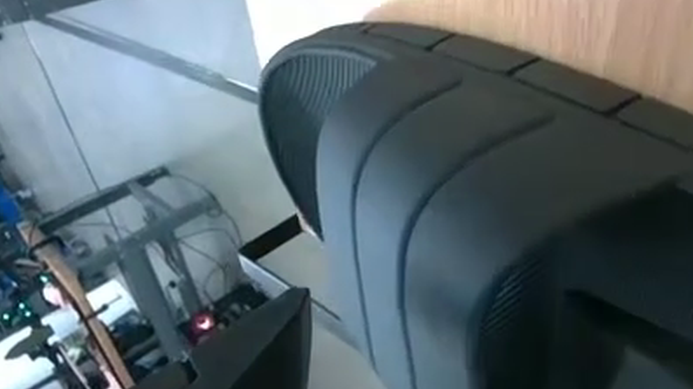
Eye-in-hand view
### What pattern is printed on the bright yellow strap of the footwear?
The strap isn't bright yellow with a printed pattern; it is dark and plain, with curved grooves.

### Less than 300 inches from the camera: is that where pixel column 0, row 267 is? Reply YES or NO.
YES

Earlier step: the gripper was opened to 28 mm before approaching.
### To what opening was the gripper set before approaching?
The gripper was opened to 28 mm.

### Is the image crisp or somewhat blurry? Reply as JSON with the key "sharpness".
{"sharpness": "somewhat blurry"}

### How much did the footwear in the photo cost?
The photo can't show what the footwear cost.

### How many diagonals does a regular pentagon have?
A regular pentagon has five diagonals.

